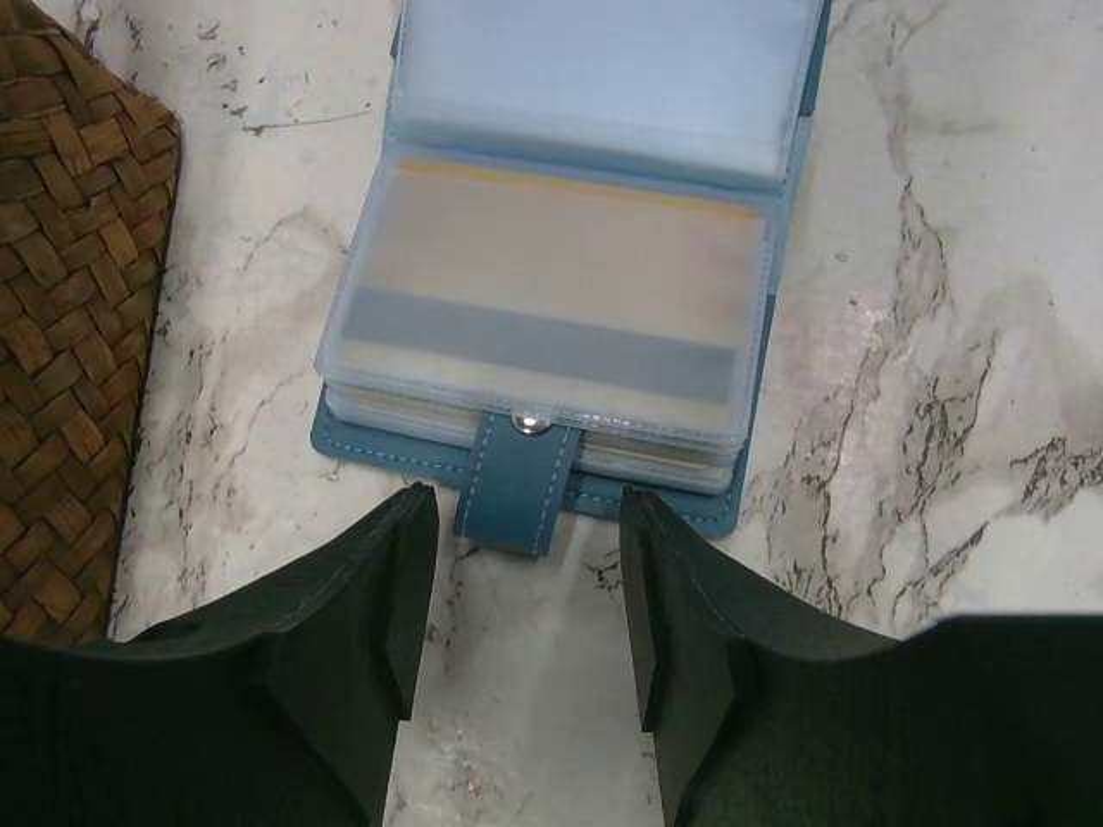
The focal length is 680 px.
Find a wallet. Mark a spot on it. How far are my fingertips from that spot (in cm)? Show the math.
Where the fingertips would meet: pixel (526, 507), depth ≈ 14.9 cm
Wallet: pixel (545, 336), depth ≈ 14.5 cm
Forward = object depth - fingertip depth = 14.5 - 14.9 = -0.4 cm
Right of the fingertips ≈ 0.4 cm
Down from the fingertips ≈ -3.7 cm
Straight-line distance = √(forward² + right² + down²) = √((-0.4)² + 0.4² + (-3.7)²) = 3.7 cm
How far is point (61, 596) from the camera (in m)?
0.152
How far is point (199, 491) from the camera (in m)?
0.171
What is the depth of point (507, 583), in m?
0.159
